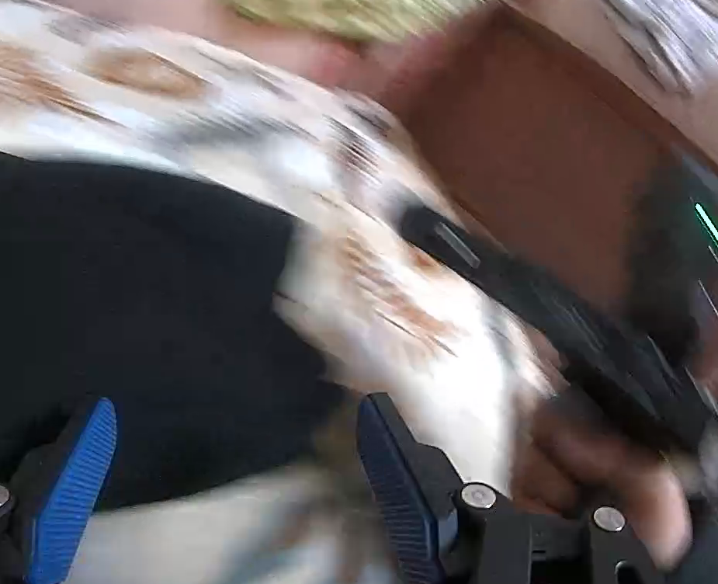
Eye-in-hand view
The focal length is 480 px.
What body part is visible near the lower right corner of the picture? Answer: A person's hand
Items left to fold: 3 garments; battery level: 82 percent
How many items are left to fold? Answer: 3 garments
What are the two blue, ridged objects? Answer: Gripper fingertips
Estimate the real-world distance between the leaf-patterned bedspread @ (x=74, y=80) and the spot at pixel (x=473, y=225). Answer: 59.1 cm.
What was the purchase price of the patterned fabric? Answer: The photo does not show its price.
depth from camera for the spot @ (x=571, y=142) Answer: 68.8 cm.
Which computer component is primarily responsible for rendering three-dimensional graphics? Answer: The graphics processing unit (GPU)
